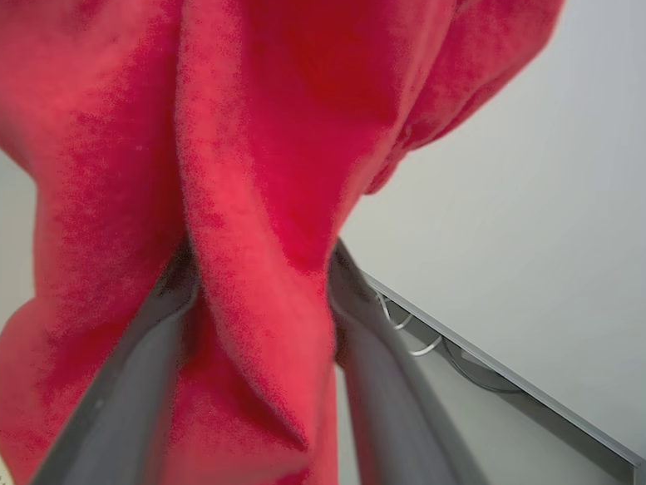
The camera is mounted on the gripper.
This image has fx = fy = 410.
Say the depth of the spot at (x=24, y=205). Tell me briefly. Estimated at 75.5 centimeters.
Could you tell me how far apart the spot at (x=410, y=195) and the spot at (x=547, y=471) really are? Answer in a sentence. That's roughly 47.7 centimeters.
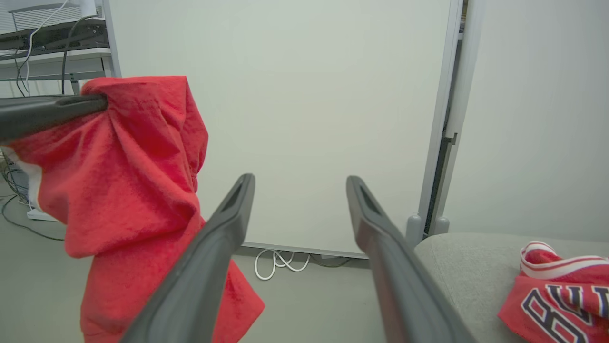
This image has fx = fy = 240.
Say the depth of the spot at (x=499, y=287). Tell me briefly. Estimated at 30.7 centimeters.
Could you tell me how far apart the spot at (x=322, y=157) and the spot at (x=518, y=303) really are? Answer in a sentence. That's roughly 54.0 centimeters.
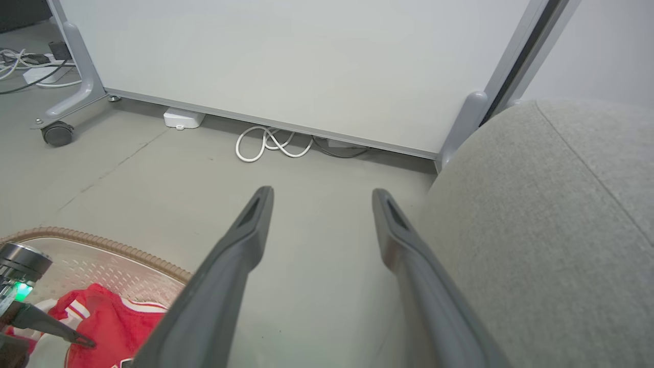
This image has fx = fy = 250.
Say the depth of the spot at (x=279, y=114). Tell me briefly. Estimated at 62.1 centimeters.
Could you tell me how far apart the spot at (x=279, y=114) and the spot at (x=210, y=172) really are? Answer in a sentence. That's roughly 21.6 centimeters.
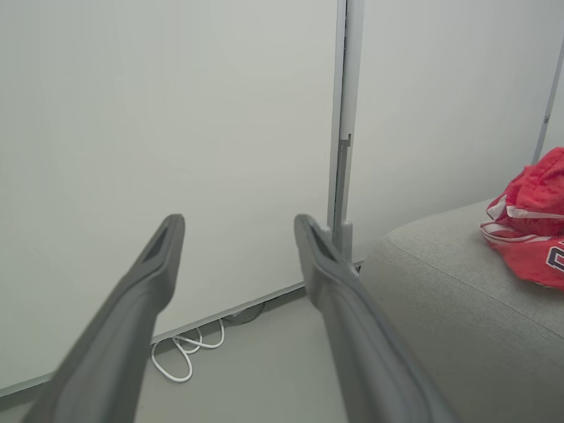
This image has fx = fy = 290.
Say the depth of the spot at (x=457, y=379). Tell me briefly. Estimated at 46.4 centimeters.
Could you tell me how far apart the spot at (x=266, y=174) and the spot at (x=457, y=379) really are? Answer in a sentence. That's roughly 51.8 centimeters.
